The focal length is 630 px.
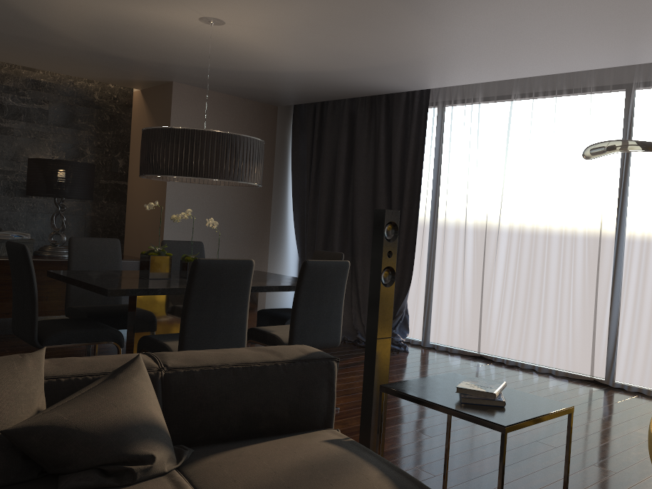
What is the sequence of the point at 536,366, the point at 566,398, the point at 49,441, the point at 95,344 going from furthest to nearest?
the point at 536,366 > the point at 566,398 > the point at 95,344 > the point at 49,441

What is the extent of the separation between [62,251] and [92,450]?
499cm

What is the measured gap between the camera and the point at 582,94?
5.12m

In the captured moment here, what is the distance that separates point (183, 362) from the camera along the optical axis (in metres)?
2.28

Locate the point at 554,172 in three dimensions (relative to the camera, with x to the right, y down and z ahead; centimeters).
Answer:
(198, -62, 527)

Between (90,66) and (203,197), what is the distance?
163 cm

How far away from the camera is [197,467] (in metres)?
1.94

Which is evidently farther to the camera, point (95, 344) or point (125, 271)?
point (125, 271)

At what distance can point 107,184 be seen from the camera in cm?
706

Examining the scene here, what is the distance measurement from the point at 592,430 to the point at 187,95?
4.90 m

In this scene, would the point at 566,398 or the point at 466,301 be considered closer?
the point at 566,398

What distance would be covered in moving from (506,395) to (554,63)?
308cm

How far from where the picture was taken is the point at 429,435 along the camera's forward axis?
3619 mm

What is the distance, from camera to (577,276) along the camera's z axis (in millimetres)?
5131

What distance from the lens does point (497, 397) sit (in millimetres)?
2290

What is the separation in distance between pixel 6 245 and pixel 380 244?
7.50ft

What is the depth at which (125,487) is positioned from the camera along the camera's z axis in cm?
173

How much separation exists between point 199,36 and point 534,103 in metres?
2.88

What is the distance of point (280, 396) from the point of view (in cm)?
236

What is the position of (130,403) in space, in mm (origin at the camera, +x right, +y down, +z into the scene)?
(-581, 473, 1940)

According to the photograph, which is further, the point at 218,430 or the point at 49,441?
the point at 218,430

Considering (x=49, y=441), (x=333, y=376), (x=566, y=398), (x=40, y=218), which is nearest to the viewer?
(x=49, y=441)

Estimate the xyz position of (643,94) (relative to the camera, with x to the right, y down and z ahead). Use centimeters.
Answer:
(256, -121, 482)
